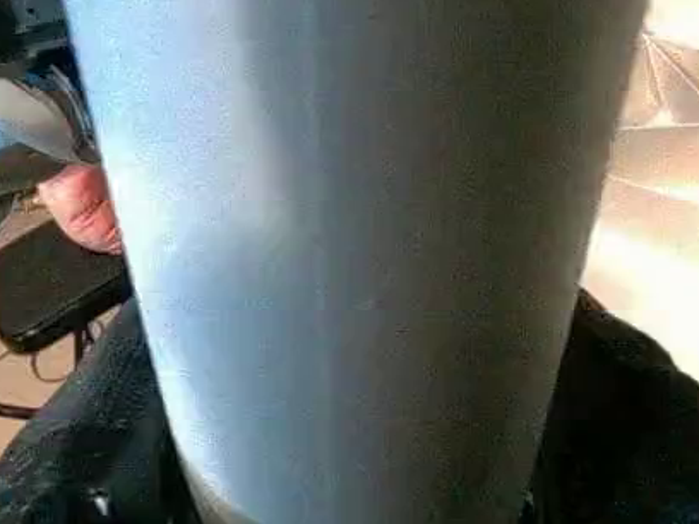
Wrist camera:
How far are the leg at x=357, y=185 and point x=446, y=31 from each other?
About 0.5 in.
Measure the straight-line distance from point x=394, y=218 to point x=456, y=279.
About 0.3 in.
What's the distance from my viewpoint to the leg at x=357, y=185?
About 1.9 in.
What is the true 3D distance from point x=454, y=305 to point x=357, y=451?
About 0.7 in.
